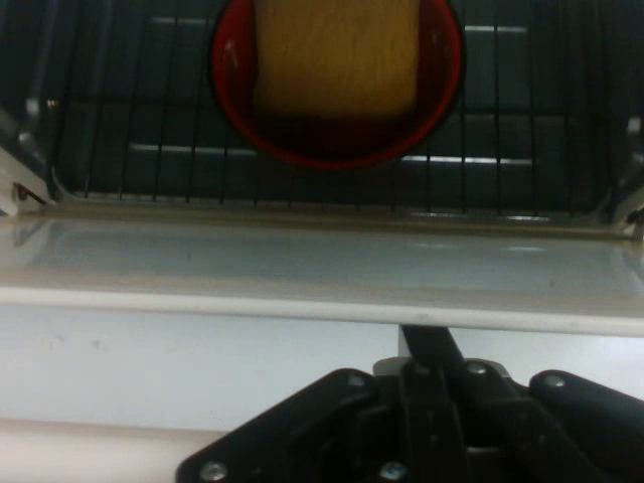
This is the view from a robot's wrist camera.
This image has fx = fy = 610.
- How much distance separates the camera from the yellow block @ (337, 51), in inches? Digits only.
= 13.8
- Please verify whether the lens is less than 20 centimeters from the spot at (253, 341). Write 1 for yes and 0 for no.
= 0
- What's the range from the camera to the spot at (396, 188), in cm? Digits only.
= 40.4
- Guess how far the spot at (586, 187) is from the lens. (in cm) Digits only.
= 39.2
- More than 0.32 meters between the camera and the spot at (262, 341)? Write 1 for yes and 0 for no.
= 1
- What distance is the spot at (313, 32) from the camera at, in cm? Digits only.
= 34.7
